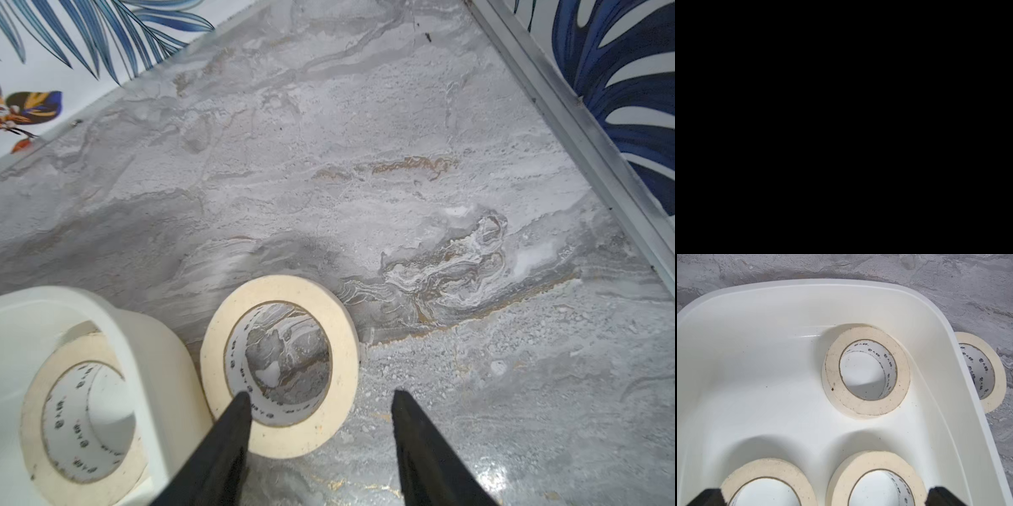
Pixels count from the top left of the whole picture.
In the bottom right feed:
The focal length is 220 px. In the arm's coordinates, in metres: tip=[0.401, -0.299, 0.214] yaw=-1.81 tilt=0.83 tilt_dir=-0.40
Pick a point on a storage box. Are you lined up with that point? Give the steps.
Storage box: pixel (733, 396)
Going straight down, the gripper lands at: (800, 477)
Error right in the picture ≈ -0.090 m
Error up in the picture ≈ 0.092 m
Picture right, in the arm's axes = (cos(yaw), sin(yaw)) = (cos(-1.81), sin(-1.81)) = (-0.237, -0.972)
Picture up, in the arm's axes = (-sin(yaw), cos(yaw)) = (0.972, -0.237)
Move = error right × picture right + error up × picture up = -0.090 × (-0.237, -0.972) + 0.092 × (0.972, -0.237) = (0.111, 0.066) m
Goal = tip + move = (0.401, -0.299) + (0.111, 0.066) = (0.512, -0.233) m
Length of the move = √(0.111² + 0.066²) = 0.129 m
Lined up (within 0.02 m)? 0.129 ≥ 0.02, so no
